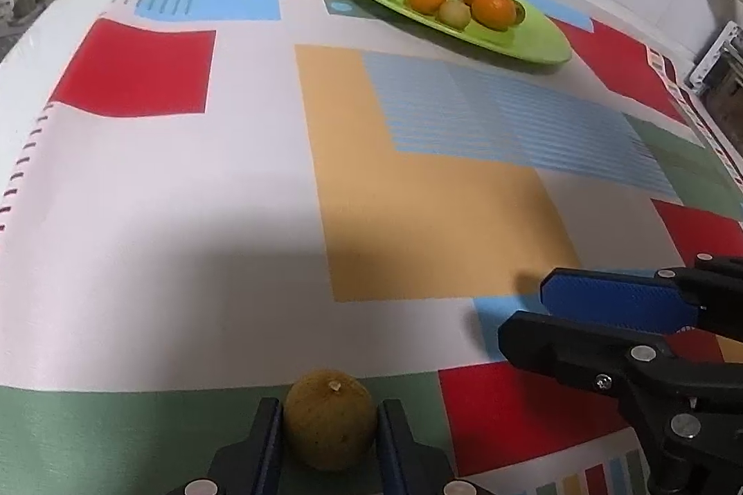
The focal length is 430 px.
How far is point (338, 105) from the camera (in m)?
0.204
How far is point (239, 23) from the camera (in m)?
0.236
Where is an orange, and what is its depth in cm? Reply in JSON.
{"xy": [494, 7], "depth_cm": 27.6}
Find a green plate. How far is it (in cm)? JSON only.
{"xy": [536, 38], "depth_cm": 30.0}
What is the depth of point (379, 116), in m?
0.205
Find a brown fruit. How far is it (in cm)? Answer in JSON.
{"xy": [328, 407], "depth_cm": 10.6}
